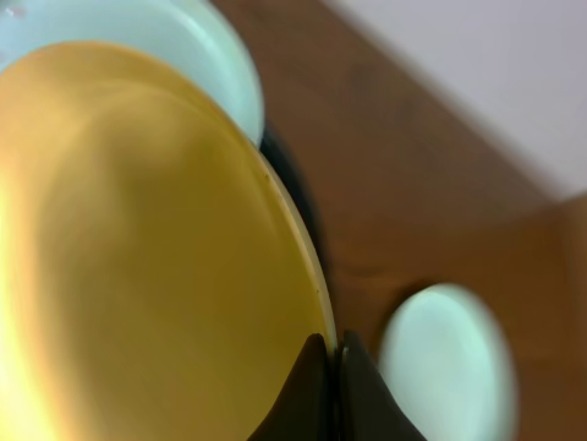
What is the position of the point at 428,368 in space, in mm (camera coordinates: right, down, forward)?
(142, 154, 405)

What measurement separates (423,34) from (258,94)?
0.31m

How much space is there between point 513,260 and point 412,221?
0.23 metres

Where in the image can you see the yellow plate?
(119,233)

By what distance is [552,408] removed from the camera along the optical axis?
52.2 centimetres

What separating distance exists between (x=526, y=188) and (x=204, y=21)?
2.072ft

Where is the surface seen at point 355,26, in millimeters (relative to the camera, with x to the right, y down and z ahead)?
(83, -259, 522)

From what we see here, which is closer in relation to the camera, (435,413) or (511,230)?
(435,413)

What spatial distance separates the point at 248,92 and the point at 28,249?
0.739 feet

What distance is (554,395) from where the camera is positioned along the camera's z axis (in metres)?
0.53

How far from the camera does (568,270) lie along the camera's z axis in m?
0.69

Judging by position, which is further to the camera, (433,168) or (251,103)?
(433,168)

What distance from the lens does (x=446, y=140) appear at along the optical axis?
57.6 cm

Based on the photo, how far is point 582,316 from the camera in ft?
2.13

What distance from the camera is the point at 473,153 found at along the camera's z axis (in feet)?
2.01

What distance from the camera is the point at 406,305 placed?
0.41 metres

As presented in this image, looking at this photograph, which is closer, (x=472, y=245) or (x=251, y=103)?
(x=251, y=103)

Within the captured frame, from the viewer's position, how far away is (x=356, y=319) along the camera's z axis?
0.37 m
